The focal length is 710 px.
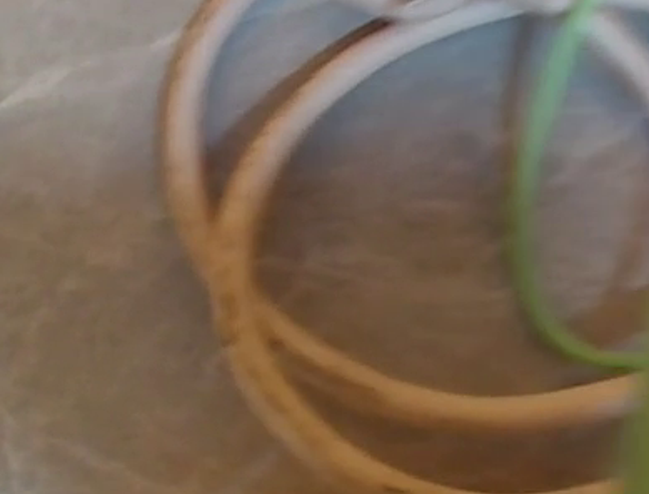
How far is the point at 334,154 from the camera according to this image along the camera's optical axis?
0.457 feet

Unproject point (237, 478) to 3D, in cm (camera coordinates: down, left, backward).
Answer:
(4.5, 1.8, -13.2)

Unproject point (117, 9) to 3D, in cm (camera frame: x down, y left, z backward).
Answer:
(-5.2, 4.6, -14.2)

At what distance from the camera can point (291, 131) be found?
139 millimetres

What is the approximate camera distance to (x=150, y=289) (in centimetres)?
13.6

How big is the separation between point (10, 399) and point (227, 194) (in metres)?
0.062

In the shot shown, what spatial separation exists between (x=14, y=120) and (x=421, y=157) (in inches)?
3.45

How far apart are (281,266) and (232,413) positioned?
1.18 inches

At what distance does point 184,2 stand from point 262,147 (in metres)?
0.038

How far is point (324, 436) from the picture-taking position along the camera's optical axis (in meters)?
0.126

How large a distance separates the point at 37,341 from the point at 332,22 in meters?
0.089

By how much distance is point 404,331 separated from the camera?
135mm

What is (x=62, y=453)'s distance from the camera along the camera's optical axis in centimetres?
13.2

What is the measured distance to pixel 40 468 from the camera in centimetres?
13.1

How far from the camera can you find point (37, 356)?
13.4 centimetres

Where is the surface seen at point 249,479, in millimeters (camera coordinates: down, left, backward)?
(45, 15, -132)

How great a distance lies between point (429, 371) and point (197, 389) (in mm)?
45

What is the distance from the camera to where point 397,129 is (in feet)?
0.459
